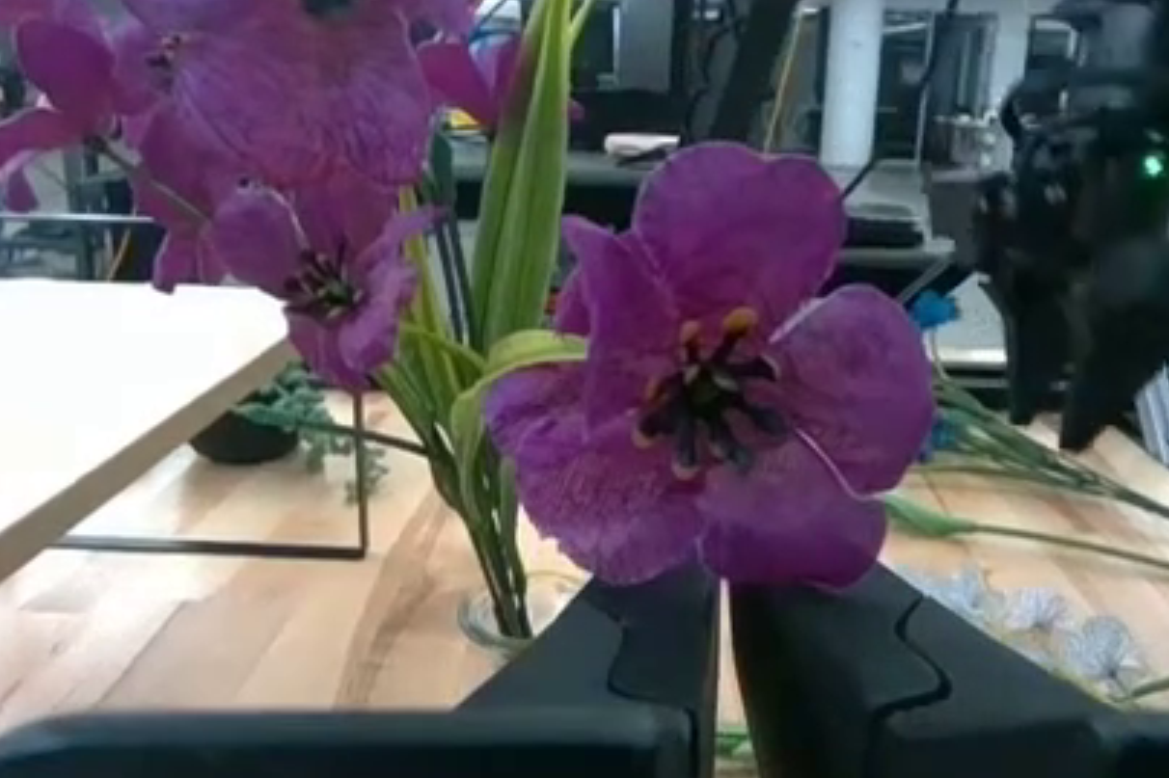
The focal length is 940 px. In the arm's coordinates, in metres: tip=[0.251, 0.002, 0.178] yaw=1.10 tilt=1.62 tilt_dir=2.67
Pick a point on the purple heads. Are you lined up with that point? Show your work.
Purple heads: pixel (716, 389)
Spot straight below the gripper: below the image
Offset right in the image ≈ -0.005 m
Offset up in the image ≈ -0.025 m, ignoring height (the point only appears above the landing spot because of the viewpoint)
Image right, in the arm's axes = (cos(yaw), sin(yaw)) = (cos(1.10), sin(1.10)) = (0.454, 0.891)
Image up, in the arm's axes = (-sin(yaw), cos(yaw)) = (-0.891, 0.454)
Move = offset right * image right + offset up * image up = -0.005 * (0.454, 0.891) + (-0.025) * (-0.891, 0.454) = (0.020, -0.016) m
New position = tip + move = (0.251, 0.002) + (0.020, -0.016) = (0.271, -0.014) m
Distance to move = sqrt(0.020^2 + (-0.016)^2) = 0.026 m
Lined up (within 0.02 m)? 0.026 >= 0.02, so no
